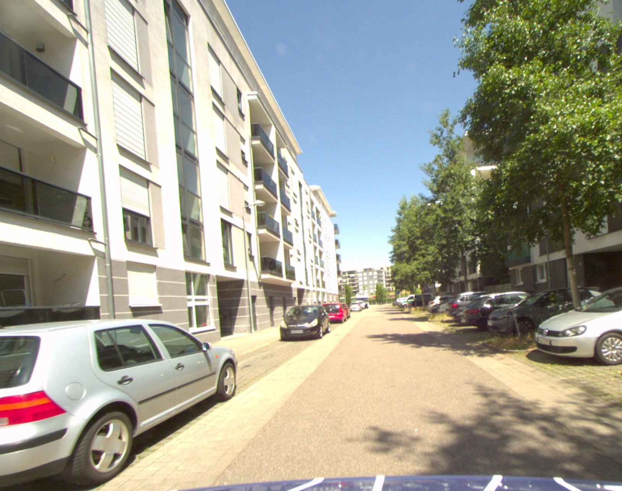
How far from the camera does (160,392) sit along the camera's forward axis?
418 centimetres

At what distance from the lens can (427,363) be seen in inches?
307

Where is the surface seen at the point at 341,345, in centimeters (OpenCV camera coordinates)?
(119, 371, 1255)

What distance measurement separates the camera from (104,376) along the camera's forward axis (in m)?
4.06

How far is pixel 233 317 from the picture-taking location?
65.8 ft

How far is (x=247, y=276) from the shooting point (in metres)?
20.6

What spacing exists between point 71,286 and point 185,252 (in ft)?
21.7

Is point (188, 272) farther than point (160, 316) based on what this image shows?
Yes

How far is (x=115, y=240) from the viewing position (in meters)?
11.3

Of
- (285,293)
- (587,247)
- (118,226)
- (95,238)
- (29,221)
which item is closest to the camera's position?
(29,221)

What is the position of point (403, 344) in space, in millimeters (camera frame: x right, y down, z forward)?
(3295, 3456, 11515)

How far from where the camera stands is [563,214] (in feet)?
27.3

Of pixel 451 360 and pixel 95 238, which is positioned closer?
pixel 451 360

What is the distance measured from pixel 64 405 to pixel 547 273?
76.6 ft

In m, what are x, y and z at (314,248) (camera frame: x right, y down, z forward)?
(0.79, 0.50, 42.36)

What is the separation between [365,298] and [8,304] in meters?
58.8

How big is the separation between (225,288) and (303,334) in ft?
27.1

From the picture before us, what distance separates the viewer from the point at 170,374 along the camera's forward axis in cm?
445

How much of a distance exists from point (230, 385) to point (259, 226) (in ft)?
59.1

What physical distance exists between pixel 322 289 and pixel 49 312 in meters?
35.4

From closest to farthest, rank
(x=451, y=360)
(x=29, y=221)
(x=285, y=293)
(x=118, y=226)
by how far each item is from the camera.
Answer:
(x=451, y=360), (x=29, y=221), (x=118, y=226), (x=285, y=293)

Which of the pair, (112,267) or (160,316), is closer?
(112,267)

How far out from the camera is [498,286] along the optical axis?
33.5m
